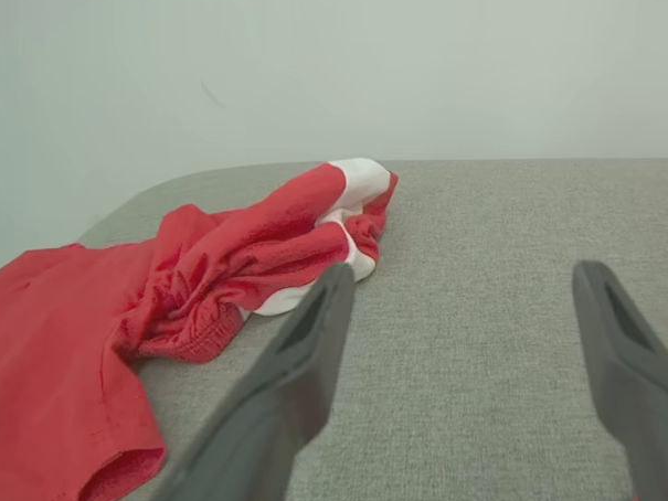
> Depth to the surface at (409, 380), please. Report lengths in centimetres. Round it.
24 centimetres
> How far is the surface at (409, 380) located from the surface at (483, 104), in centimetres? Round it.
45 centimetres
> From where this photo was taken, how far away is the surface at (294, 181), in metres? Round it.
0.32 metres
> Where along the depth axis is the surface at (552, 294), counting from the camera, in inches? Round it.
11 inches
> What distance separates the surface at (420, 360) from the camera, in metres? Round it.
0.25 metres
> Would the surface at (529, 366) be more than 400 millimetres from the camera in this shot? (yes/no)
No
